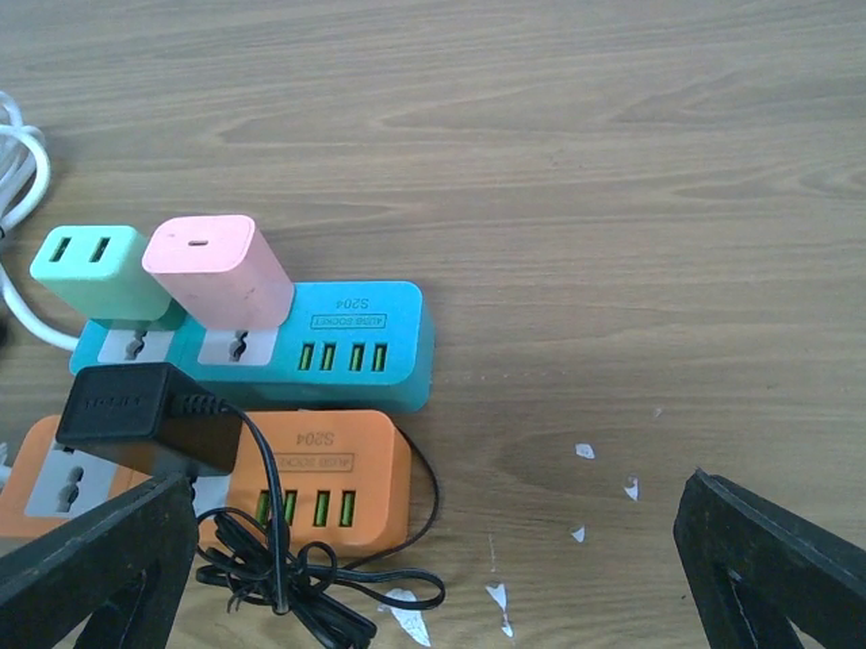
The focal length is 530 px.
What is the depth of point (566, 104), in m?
0.309
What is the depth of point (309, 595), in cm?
16.5
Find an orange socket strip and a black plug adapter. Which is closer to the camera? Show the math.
Orange socket strip: pixel (344, 460), depth ≈ 19.2 cm
Black plug adapter: pixel (122, 418), depth ≈ 16.0 cm
Compare the depths: 16.0 < 19.2
Closer: black plug adapter
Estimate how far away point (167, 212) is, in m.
0.315
